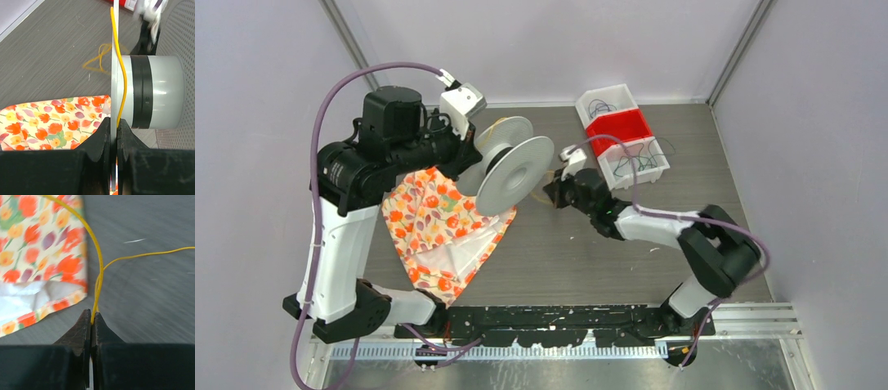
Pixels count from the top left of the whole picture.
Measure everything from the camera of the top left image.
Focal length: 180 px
- depth from camera for point [170, 151]
- Around 3.2 cm.
- Point [92, 98] or the spool hub at pixel [155, 92]: which one is farther away from the camera?
- Point [92, 98].
- how far behind point [191, 88], depth-wise, is point [82, 79]?
- Around 46.5 cm.
- What's the camera-distance offset of point [103, 61] beyond point [14, 161]?
- Around 55.9 cm.
